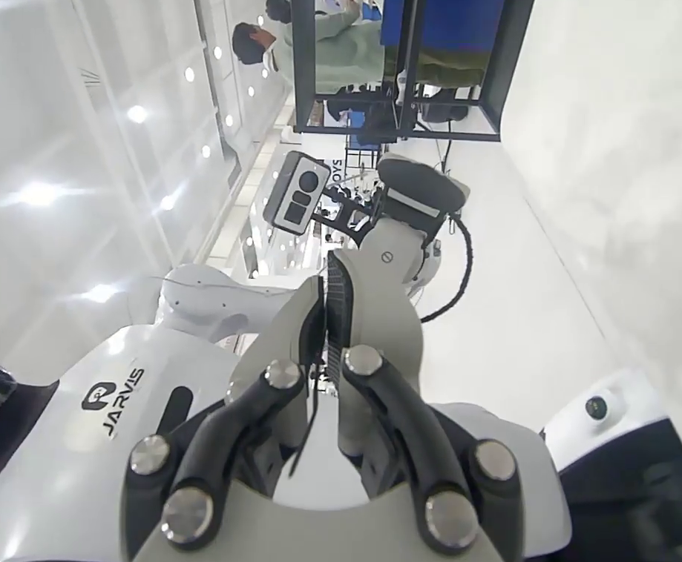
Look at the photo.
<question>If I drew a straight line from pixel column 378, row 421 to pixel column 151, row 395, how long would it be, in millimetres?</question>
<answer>365 millimetres</answer>
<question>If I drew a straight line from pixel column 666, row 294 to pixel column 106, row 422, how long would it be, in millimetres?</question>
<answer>496 millimetres</answer>
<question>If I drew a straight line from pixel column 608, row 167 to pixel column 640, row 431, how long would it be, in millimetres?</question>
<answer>524 millimetres</answer>
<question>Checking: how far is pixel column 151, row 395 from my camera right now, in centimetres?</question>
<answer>36.7 centimetres</answer>
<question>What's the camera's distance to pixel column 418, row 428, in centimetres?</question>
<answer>7.4 centimetres</answer>
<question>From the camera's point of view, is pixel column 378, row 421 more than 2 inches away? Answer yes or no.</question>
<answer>yes</answer>
